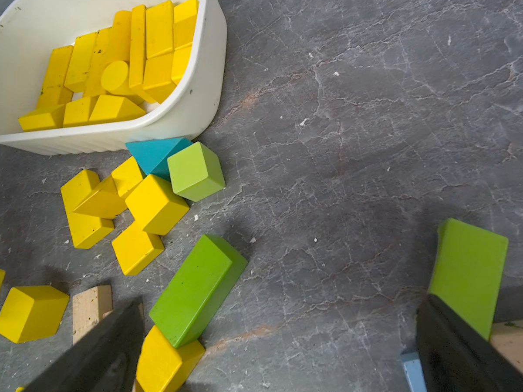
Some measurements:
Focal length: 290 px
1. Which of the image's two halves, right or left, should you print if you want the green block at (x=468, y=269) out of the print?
left
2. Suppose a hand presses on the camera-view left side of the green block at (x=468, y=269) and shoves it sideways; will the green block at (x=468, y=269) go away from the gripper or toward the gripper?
away from the gripper
